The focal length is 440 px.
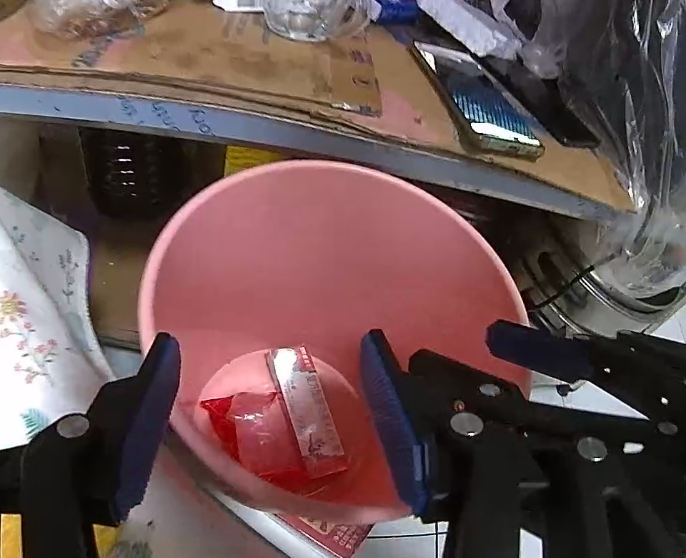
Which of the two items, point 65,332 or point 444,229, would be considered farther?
point 444,229

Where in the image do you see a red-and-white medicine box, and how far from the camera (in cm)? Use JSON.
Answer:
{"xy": [308, 410], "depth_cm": 39.4}

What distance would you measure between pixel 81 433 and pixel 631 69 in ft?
1.564

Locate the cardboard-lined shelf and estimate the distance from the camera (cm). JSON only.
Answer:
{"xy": [204, 60], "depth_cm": 27.9}

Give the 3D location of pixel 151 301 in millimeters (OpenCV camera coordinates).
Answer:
(-90, 12, 194)

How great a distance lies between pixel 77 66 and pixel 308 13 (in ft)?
0.610

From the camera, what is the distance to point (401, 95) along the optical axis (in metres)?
0.324

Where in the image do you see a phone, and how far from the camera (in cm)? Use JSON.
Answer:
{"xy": [479, 103], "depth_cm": 33.1}

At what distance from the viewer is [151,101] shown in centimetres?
27.7

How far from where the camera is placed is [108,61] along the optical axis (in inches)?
10.00

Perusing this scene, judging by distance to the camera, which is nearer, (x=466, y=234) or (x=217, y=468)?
(x=217, y=468)

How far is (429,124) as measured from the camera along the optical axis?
12.33 inches

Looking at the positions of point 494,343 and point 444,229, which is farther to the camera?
point 444,229

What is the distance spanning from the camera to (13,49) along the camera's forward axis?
24.1cm

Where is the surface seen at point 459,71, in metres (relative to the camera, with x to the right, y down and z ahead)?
(0.113, -0.186, 0.364)

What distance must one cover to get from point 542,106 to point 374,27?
0.633ft

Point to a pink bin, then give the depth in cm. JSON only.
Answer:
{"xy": [319, 246], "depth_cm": 32.3}

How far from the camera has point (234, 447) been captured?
1.178 ft

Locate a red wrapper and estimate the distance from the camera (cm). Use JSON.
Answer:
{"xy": [254, 432], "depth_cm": 36.7}

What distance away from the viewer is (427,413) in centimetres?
8.9

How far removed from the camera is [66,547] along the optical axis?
46mm

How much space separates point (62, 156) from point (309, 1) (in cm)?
54.5
